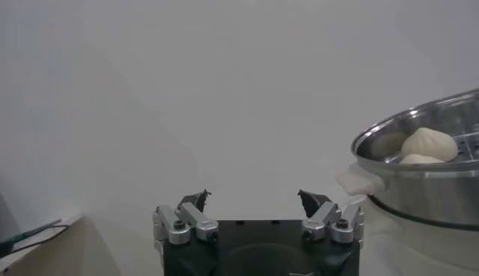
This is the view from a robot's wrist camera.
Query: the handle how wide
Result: Approximately 1.7 inches
